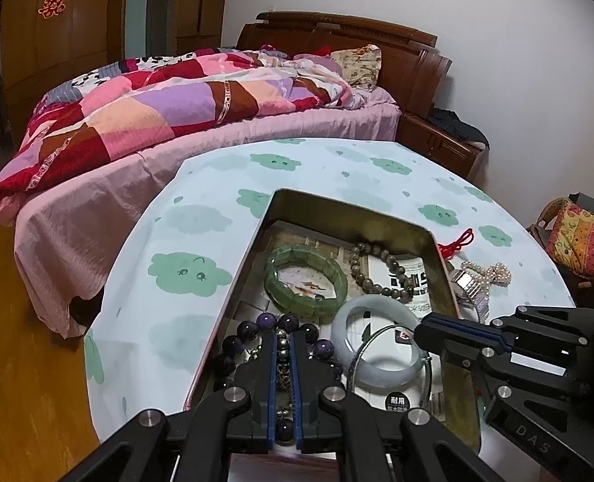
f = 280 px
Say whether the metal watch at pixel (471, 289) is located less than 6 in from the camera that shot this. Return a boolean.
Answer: false
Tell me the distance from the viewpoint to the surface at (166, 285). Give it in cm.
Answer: It's about 18.4 cm away.
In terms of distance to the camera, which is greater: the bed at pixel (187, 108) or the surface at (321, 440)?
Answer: The bed at pixel (187, 108) is further.
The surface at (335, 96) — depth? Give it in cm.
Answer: I'd estimate 122.0 cm.
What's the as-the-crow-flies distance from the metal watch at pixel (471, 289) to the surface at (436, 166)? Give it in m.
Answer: I'd say 0.327 m.
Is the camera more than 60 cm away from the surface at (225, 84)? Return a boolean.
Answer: true
